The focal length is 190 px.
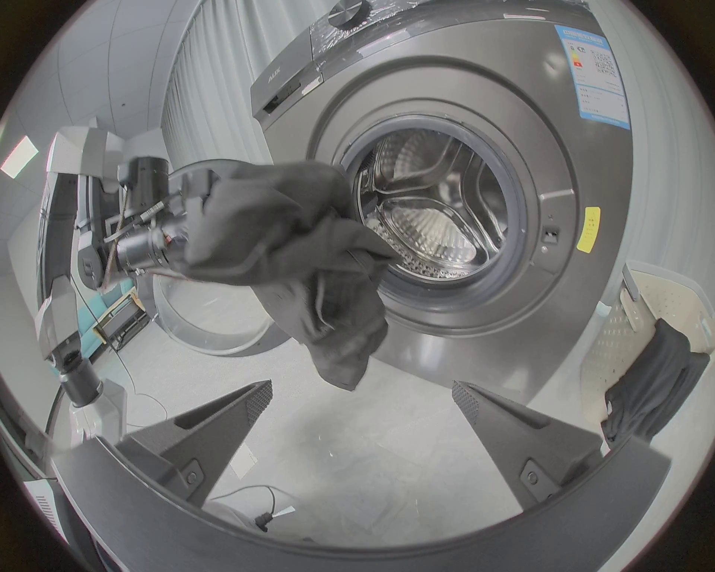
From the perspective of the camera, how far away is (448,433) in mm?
386

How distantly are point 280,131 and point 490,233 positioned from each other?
0.563 meters

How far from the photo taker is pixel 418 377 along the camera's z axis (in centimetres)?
54.1

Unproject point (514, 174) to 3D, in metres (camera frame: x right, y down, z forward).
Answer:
(0.175, -0.125, 0.161)

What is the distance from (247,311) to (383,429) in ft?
1.511

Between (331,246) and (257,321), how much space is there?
0.382 meters

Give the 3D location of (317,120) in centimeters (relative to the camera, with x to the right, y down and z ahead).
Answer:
(-6.7, -27.1, 25.3)

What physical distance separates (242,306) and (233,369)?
56.7 cm

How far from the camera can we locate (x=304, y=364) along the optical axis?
69.7 cm

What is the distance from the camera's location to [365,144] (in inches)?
9.63

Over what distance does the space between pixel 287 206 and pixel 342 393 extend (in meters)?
0.599

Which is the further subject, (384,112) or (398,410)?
(398,410)

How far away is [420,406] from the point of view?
469mm

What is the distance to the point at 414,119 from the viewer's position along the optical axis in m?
0.188

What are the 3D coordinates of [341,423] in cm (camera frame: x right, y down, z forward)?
(-4.9, 39.6, 48.3)

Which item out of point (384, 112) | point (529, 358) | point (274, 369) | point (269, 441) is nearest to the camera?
point (384, 112)

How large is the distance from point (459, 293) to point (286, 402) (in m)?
0.626

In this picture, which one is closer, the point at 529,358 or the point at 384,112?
the point at 384,112

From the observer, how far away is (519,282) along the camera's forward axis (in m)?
0.225

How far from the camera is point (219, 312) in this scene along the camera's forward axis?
1.256 feet

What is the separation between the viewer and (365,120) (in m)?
0.226

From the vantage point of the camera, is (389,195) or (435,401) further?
(389,195)

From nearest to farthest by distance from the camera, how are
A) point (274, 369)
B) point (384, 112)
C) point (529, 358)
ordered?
point (384, 112)
point (529, 358)
point (274, 369)
